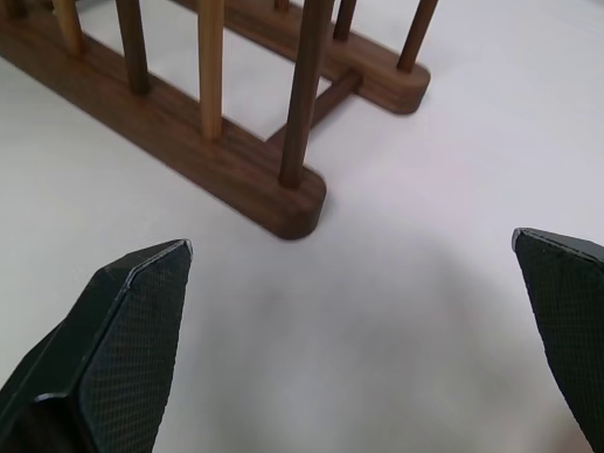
Check: the point at <555, 249> nearer than 4cm to camera?
1. No 2. Yes
1. No
Checking: how far is the point at <94, 144> from my camera right now?
1. 35cm 2. 9cm 3. 5cm 4. 18cm
4. 18cm
Give me the range from the camera to the point at <150, 98>.
1. 9cm 2. 18cm
2. 18cm
The point at <167, 316> or the point at <361, 228>, farther from camera?
1. the point at <361, 228> 2. the point at <167, 316>
1. the point at <361, 228>
Depth estimate for the point at <470, 384>, please.
1. 14cm 2. 25cm 3. 46cm 4. 84cm
1. 14cm
Guess how far the point at <309, 452> is from the lens.
1. 22cm 2. 12cm
2. 12cm
Using depth, how far is the point at <309, 452> from the point at <555, 249>?
1. 8cm 2. 6cm
1. 8cm
